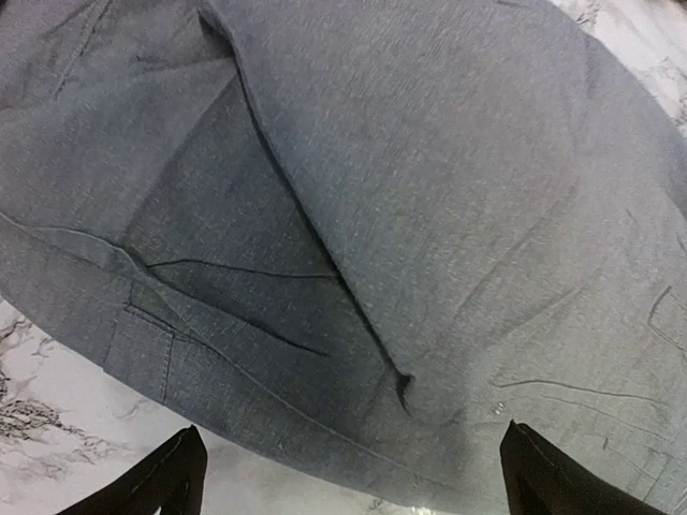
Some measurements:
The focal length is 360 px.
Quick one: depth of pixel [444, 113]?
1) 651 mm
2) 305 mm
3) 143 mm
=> 3
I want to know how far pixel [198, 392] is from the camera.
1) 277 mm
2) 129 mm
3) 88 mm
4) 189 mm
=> 2
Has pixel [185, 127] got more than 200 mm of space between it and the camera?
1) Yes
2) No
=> 2
